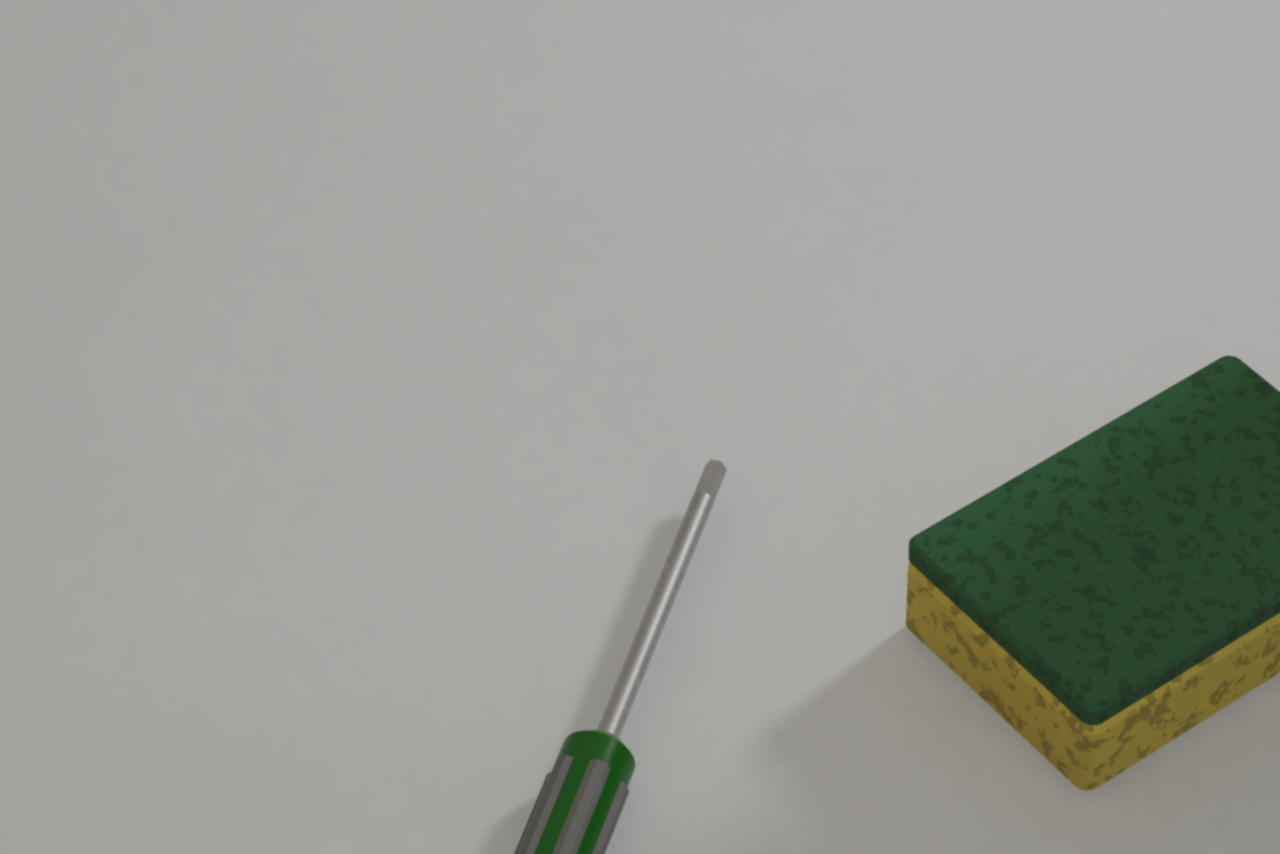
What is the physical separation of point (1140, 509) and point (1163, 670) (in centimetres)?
4.2

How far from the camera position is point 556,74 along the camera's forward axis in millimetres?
934

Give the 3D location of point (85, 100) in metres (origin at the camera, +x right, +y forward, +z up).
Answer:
(-0.130, 0.931, 0.076)

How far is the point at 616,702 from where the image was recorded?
0.79 m

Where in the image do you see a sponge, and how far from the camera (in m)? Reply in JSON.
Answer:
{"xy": [1118, 577], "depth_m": 0.784}

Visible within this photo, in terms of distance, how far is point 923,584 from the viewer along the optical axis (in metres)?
0.80

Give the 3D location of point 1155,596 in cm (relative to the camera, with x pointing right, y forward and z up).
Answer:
(10.1, 78.1, -3.3)

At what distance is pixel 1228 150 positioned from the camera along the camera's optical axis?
2.988 feet

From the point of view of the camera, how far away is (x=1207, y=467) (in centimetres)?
80.5

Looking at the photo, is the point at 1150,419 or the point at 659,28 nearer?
the point at 1150,419

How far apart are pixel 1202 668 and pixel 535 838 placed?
5.31 inches

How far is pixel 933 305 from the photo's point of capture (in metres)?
0.88

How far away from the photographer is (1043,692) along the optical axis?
77.4 cm

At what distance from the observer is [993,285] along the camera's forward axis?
2.892ft

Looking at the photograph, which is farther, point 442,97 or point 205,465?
point 442,97

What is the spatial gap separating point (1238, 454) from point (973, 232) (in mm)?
110

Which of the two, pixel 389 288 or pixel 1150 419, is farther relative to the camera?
pixel 389 288

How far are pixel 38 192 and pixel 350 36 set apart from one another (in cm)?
8.7
